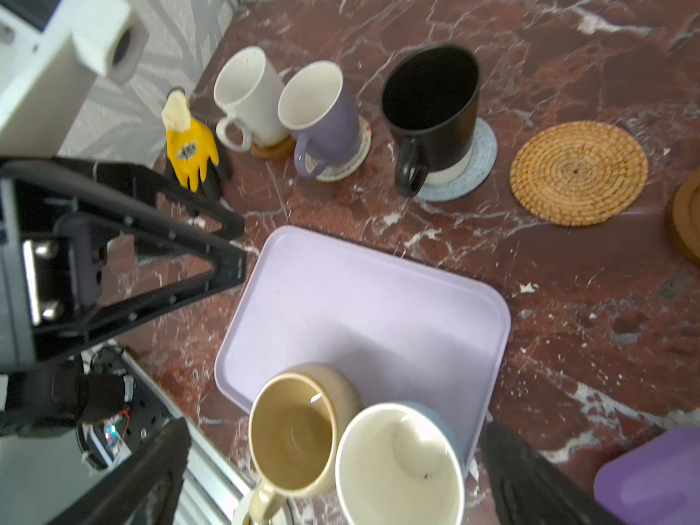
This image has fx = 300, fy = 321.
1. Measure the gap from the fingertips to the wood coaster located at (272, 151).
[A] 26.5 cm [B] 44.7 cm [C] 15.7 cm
B
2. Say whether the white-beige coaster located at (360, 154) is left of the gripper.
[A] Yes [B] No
B
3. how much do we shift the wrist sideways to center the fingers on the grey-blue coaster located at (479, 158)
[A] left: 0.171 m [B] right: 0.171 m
B
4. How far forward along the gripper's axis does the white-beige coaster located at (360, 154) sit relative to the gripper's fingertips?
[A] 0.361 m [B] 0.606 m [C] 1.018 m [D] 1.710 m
A
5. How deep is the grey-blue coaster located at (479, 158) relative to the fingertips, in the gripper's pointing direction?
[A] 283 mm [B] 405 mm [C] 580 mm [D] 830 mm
A
